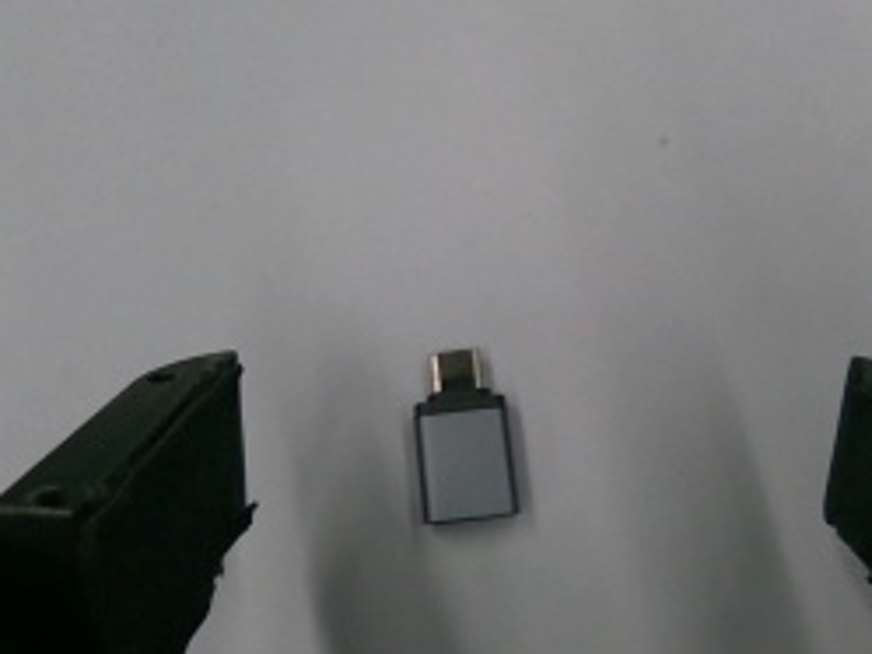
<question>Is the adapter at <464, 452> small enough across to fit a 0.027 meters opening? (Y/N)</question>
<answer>Y</answer>
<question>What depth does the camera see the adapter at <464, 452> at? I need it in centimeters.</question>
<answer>The camera is 11.4 centimeters from the adapter at <464, 452>.</answer>
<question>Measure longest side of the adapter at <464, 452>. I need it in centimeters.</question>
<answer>Approximately 2.6 centimeters.</answer>
